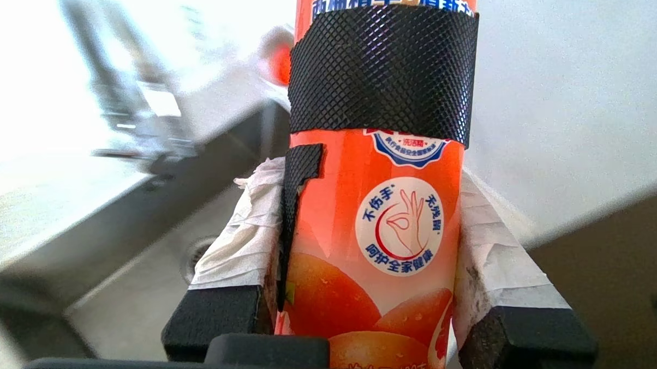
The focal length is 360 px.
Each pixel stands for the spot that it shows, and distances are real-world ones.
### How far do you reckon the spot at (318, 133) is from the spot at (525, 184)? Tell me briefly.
About 57.9 cm apart.

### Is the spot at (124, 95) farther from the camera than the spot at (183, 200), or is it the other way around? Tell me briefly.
It would be the spot at (183, 200).

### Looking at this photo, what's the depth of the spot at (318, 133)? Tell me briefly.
10.0 cm, roughly.

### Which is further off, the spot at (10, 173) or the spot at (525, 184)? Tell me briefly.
The spot at (525, 184) lies farther out.

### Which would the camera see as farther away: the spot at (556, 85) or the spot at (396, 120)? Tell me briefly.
The spot at (556, 85).

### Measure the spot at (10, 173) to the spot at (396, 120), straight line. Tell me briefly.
They're about 57.3 cm apart.

